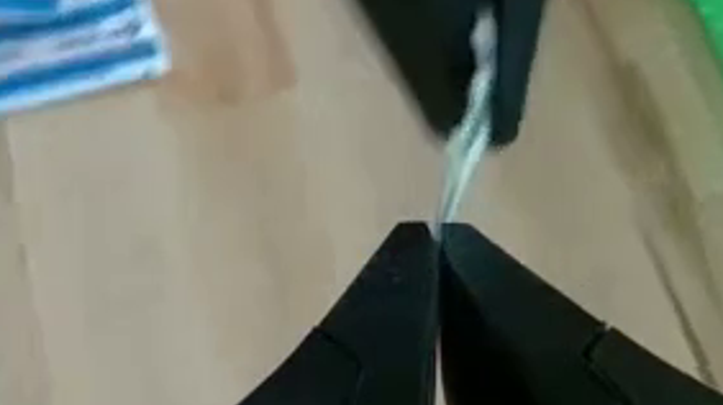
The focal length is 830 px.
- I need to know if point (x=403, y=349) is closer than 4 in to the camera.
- Yep.
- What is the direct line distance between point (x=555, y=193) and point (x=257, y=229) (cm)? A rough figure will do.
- 9 cm.
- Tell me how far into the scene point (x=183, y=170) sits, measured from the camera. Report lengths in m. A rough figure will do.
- 0.25 m.
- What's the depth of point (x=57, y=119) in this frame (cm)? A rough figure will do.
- 25 cm.
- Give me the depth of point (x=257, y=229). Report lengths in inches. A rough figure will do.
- 10 in.
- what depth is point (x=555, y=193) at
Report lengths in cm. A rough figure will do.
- 26 cm.
